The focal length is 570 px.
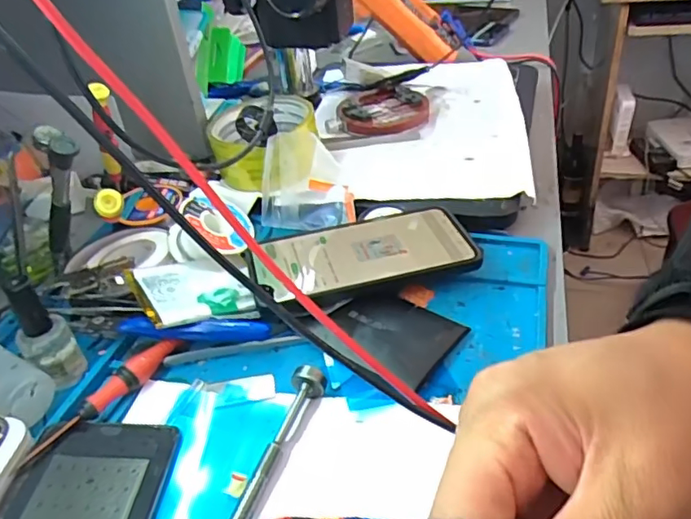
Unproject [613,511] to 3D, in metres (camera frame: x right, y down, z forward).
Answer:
(0.070, 0.066, 0.148)

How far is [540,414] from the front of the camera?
16.6 cm

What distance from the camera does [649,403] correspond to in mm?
159

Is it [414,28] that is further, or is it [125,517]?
[414,28]

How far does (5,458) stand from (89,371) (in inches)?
2.98

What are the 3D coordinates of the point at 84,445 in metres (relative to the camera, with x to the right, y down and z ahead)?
(-0.137, 0.097, 0.298)

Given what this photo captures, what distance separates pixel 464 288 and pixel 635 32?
1.213 m

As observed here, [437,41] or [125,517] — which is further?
[437,41]

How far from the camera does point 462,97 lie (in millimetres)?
582

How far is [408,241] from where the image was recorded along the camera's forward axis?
1.275ft

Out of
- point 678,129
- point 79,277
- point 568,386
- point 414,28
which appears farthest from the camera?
point 678,129

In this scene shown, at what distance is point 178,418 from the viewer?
1.023ft

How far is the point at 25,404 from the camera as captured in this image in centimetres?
31.0

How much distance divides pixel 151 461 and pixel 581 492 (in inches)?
8.51

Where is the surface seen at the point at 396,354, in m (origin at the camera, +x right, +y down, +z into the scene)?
(0.030, 0.055, 0.329)

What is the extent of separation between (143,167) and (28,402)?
25.4 cm

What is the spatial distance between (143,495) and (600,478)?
21.6 centimetres

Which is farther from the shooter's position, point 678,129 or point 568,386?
point 678,129

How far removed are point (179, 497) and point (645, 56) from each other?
1.578m

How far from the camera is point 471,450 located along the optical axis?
0.169m

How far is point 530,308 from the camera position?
363mm

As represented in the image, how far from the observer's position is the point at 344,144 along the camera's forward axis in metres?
0.512

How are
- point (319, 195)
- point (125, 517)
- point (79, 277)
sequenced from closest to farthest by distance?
1. point (125, 517)
2. point (79, 277)
3. point (319, 195)
